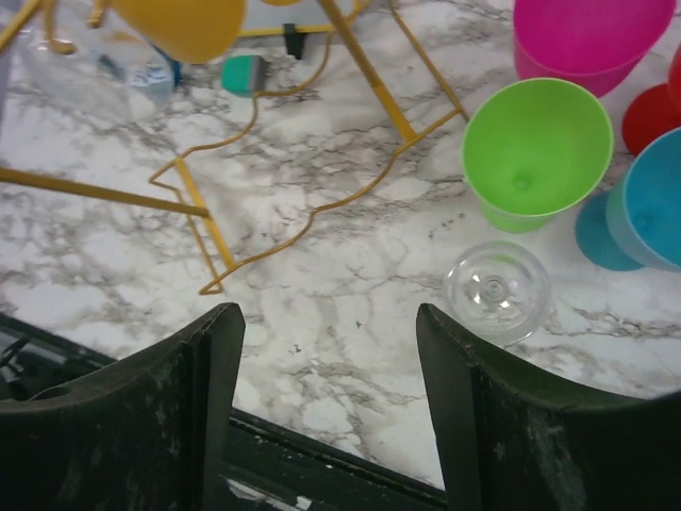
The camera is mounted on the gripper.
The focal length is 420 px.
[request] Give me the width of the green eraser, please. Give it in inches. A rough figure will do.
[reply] 2 in
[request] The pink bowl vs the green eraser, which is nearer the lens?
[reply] the pink bowl
